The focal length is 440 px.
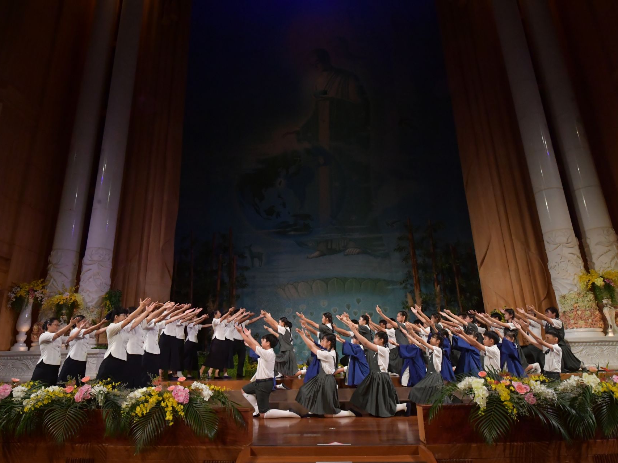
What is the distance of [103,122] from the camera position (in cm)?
1273

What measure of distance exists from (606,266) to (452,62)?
26.7 ft

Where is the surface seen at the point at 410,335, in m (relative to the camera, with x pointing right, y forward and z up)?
(1.43, 6.35, -1.48)

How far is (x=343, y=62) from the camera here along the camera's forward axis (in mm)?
18421

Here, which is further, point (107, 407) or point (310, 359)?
point (310, 359)

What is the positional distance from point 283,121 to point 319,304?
769 cm

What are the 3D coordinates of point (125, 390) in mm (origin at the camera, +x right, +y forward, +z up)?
(-1823, 4370, -1583)

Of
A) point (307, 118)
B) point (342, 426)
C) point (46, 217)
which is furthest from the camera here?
point (307, 118)

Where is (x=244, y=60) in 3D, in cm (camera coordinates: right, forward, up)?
(-273, 1882, 726)

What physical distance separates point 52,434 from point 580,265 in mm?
10181

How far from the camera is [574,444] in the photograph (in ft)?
13.2

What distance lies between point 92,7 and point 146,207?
655cm

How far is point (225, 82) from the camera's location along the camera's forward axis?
1869 centimetres

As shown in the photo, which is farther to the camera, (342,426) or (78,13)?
(78,13)

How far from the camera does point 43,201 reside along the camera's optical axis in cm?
1077

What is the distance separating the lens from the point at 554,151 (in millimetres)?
12191

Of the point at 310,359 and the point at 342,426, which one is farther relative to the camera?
the point at 310,359

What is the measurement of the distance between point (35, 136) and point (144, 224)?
3.38 m

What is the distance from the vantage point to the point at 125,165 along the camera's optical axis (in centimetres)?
1264

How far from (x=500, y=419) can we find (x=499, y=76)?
38.9ft

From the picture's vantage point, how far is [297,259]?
644 inches

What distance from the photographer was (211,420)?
13.1 feet

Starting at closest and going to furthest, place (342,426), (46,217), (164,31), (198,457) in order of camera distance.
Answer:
(198,457) < (342,426) < (46,217) < (164,31)
